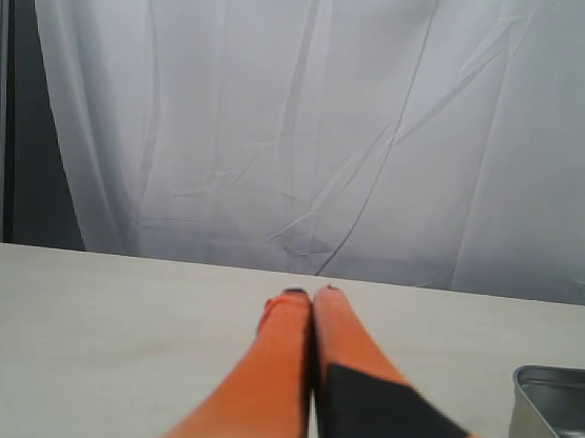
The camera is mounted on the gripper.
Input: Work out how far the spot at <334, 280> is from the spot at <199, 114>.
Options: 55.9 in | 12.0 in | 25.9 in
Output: 12.0 in
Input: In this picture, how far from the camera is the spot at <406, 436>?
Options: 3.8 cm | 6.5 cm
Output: 6.5 cm
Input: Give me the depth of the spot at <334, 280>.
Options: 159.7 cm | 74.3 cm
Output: 74.3 cm
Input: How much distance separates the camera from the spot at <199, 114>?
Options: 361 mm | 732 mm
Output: 732 mm
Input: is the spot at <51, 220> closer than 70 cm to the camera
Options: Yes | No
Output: No
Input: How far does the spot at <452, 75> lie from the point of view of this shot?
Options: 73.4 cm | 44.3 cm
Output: 73.4 cm
